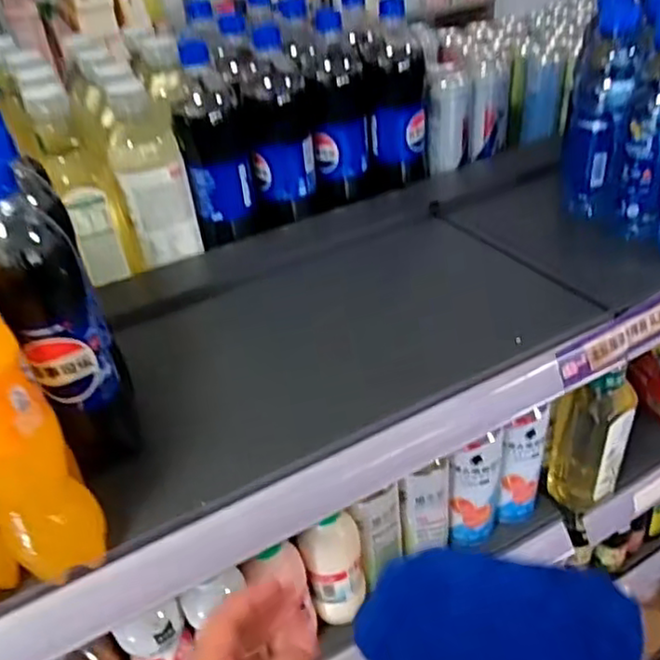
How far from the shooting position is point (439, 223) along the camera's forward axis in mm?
794

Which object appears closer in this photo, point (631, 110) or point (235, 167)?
point (631, 110)

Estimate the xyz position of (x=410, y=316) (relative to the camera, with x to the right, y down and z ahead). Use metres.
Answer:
(0.094, -0.011, 0.784)

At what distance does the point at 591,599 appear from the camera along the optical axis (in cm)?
37.1

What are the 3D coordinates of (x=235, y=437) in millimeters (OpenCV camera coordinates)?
(-109, 129, 773)

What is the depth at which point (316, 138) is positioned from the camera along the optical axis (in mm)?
851

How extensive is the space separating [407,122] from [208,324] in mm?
353

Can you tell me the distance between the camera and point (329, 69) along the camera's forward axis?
0.840m

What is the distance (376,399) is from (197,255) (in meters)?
0.267

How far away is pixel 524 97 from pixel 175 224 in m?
0.567

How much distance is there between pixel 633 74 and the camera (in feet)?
2.346

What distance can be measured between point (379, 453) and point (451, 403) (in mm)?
76

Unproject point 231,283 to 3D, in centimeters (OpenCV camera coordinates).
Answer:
(-11.5, -4.8, 82.6)

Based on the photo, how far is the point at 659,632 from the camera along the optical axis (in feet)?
3.973

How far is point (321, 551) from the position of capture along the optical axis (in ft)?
2.149

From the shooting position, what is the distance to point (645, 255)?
30.00 inches

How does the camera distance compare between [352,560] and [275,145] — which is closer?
[352,560]

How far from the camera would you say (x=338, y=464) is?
0.572 metres

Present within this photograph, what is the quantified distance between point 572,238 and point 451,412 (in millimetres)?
351

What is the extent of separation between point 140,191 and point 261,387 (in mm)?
245
